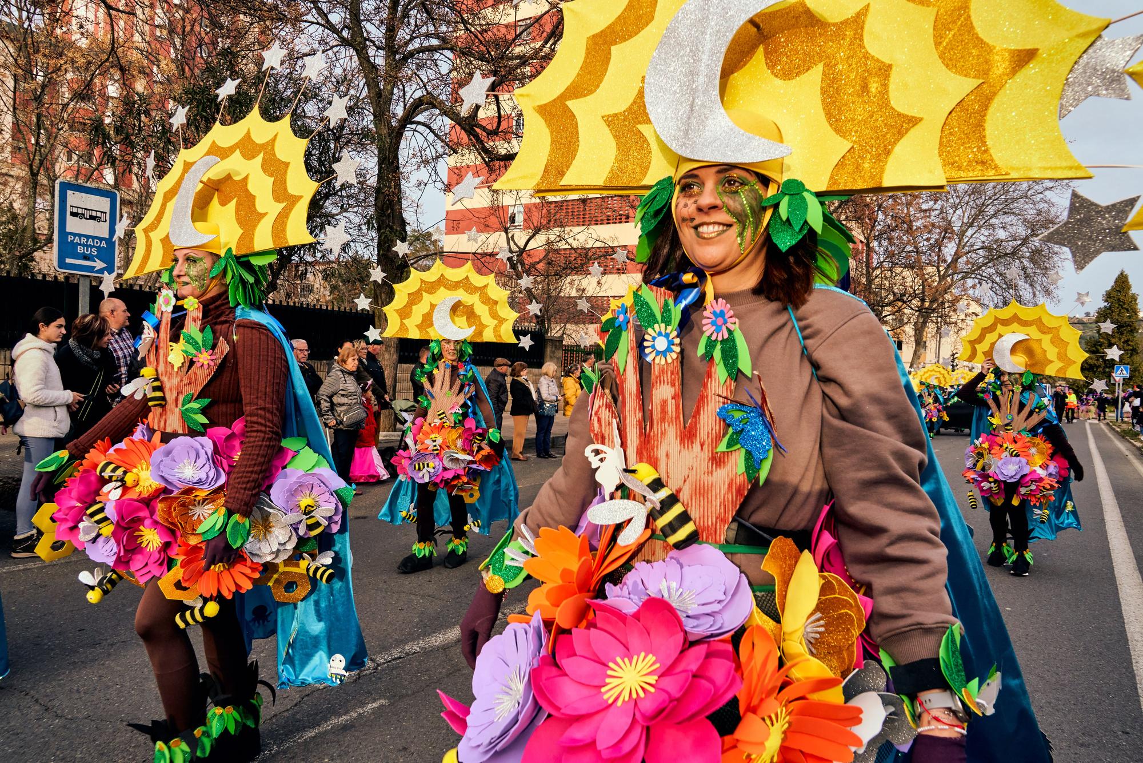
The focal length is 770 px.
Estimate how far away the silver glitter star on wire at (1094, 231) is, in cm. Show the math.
Endpoints: (1038, 239), (1132, 239)
Physical size ≈ 22.7 cm
Size in the image = 1132 - 1038 = 94 px
Distance = focal length × physical size / size in the image = 770 × 22.7 / 94 = 185.9 cm
